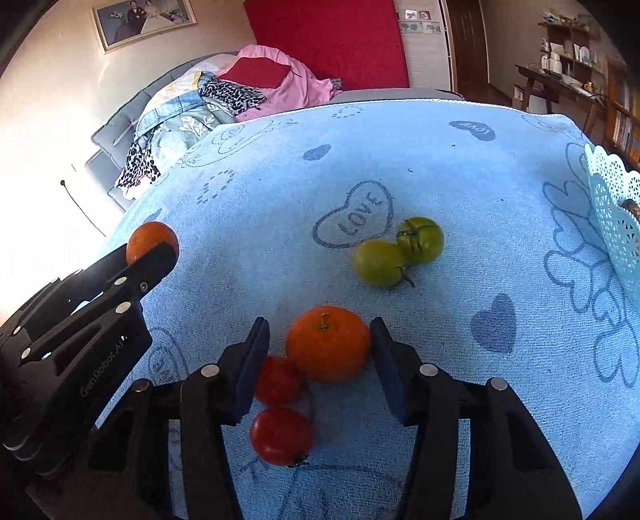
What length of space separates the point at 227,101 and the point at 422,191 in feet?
3.907

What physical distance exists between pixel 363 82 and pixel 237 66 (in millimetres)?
1589

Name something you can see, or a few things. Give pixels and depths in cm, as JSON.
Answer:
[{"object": "red tomatoes", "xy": [278, 380], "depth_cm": 10.1}]

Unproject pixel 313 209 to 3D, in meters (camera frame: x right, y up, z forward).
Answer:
(-0.003, 0.044, 0.203)

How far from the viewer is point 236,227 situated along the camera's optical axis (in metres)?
0.210

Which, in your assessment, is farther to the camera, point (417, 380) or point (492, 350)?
point (492, 350)

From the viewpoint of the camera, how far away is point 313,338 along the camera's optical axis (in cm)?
10.0

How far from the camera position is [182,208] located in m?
0.267

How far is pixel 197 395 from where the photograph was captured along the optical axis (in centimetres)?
6.0

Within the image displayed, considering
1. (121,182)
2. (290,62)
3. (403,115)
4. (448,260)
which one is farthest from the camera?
(290,62)

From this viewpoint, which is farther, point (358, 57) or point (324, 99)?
point (358, 57)

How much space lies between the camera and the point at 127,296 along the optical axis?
0.275ft

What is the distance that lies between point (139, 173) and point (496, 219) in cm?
139.0

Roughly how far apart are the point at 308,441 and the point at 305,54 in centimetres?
328.3

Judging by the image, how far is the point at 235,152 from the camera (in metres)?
0.328

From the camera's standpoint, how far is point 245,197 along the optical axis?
240mm

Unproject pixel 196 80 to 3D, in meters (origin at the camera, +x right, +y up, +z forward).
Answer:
(-0.710, 1.072, 1.024)

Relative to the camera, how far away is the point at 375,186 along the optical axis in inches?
8.03
